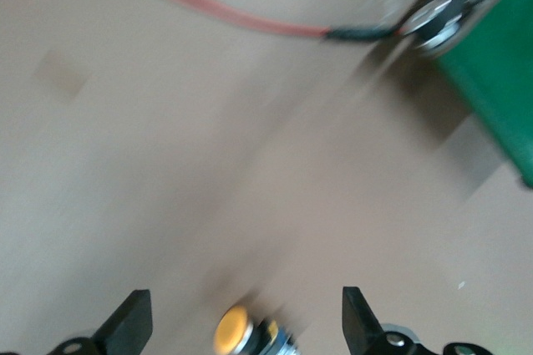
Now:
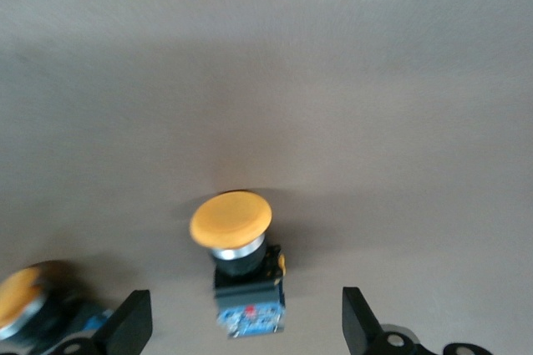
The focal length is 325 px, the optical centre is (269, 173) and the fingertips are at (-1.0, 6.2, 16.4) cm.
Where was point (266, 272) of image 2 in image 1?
[265, 339]
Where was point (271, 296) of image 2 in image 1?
[276, 348]
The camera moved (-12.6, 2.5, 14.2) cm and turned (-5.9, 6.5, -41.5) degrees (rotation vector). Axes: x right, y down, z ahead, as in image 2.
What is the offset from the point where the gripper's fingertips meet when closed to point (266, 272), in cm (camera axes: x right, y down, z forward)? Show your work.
Same point in image 1: (265, 339)
Lens distortion: small
With the camera's turn undone = (265, 339) rotated by (5.9, -6.5, 41.5) degrees = (136, 250)
Disparity in x = 136 - 266 = -130 px
Pixels from centre = 136 - 269 = -133 px
Depth = (focal length * move right - pixels from centre * move ahead) / disparity = (325 * (-12.6) - (-133) * 14.2) / (-130) = (-4095 - (-1888.6)) / (-130) = -2206.4 / (-130) = 17.0 cm
Right of the camera = (x - centre x) * depth / focal length = (266 - 269) * 17.0 / 325 = -0.2 cm
Down from the camera = (y - centre y) * depth / focal length = (272 - 173) * 17.0 / 325 = 5.2 cm
Offset = (right, down, depth) - fingertips = (-0.2, 5.2, 17.0) - (-1.0, 6.2, 16.4) = (0.8, -1.0, 0.6) cm
Would closing now pinch that exact spot? maybe
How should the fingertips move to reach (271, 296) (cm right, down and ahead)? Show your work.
Same point in image 1: (276, 348)
Lens distortion: small
With the camera's turn undone = (276, 348) rotated by (5.9, -6.5, 41.5) degrees = (138, 263)
Disparity in x = 138 - 271 = -133 px
Pixels from centre = 138 - 269 = -131 px
Depth = (focal length * move right - pixels from centre * move ahead) / disparity = (325 * (-12.6) - (-131) * 14.2) / (-133) = (-4095 - (-1860.2)) / (-133) = -2234.8 / (-133) = 16.8 cm
Right of the camera = (x - centre x) * depth / focal length = (271 - 269) * 16.8 / 325 = 0.1 cm
Down from the camera = (y - centre y) * depth / focal length = (296 - 173) * 16.8 / 325 = 6.4 cm
Offset = (right, down, depth) - fingertips = (0.1, 6.4, 16.8) - (-1.0, 6.2, 16.4) = (1.1, 0.2, 0.4) cm
Would closing now pinch that exact spot? yes
